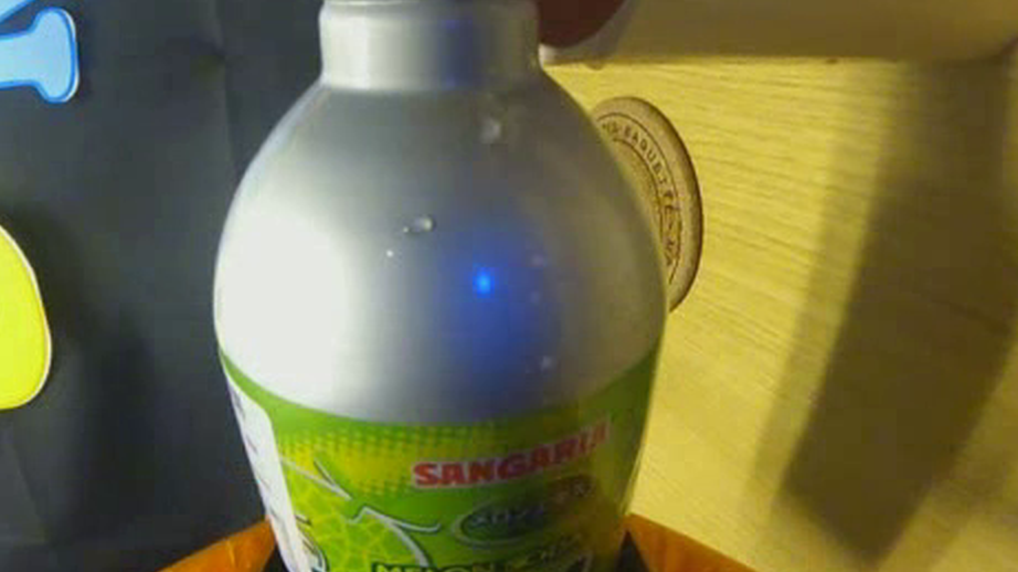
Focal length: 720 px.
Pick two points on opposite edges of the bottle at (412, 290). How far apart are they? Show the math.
Real size ≈ 5.7 cm
Edges: (220, 254), (659, 337)
Size in the image = √((659 − 220)² + (337 − 254)²) = 447 px
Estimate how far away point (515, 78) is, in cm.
8.7
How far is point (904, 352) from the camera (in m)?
0.191
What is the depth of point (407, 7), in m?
0.080
